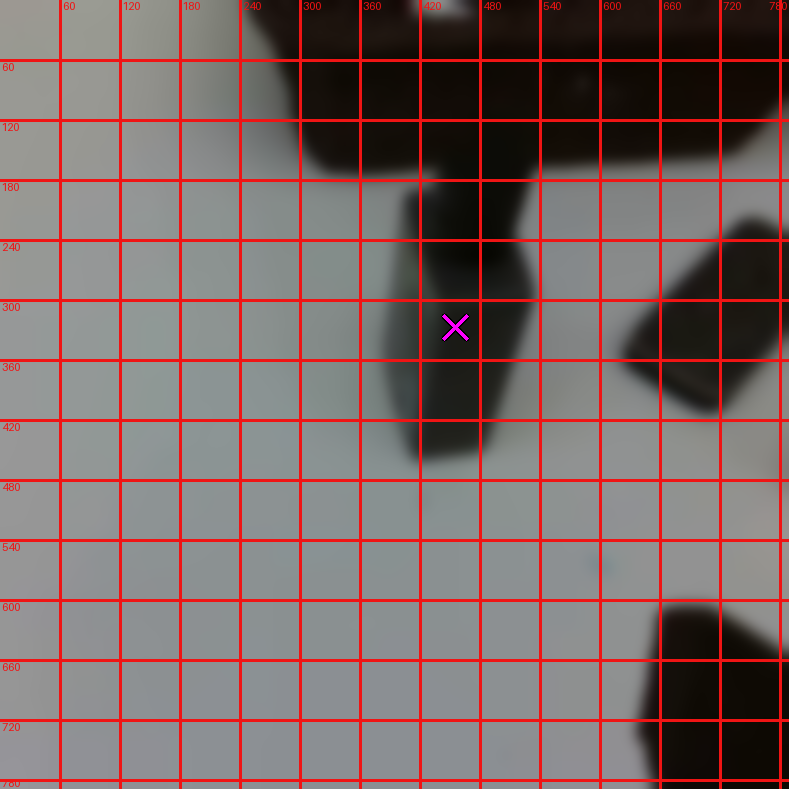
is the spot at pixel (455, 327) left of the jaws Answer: no
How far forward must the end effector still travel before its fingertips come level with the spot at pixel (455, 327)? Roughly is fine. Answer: 9 in
